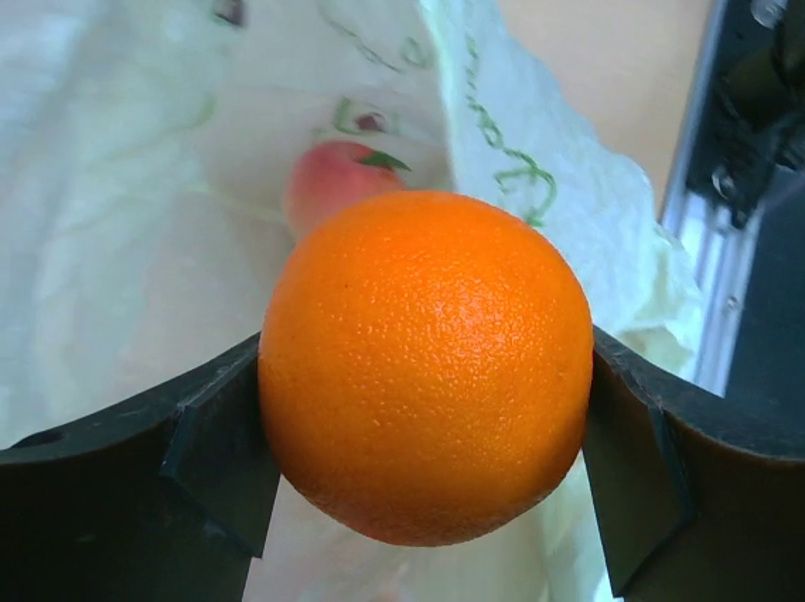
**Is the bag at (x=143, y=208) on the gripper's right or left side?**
Left!

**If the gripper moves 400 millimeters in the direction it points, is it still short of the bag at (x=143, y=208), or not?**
No.

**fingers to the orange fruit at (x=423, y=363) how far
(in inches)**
Estimated at 2.2 inches.

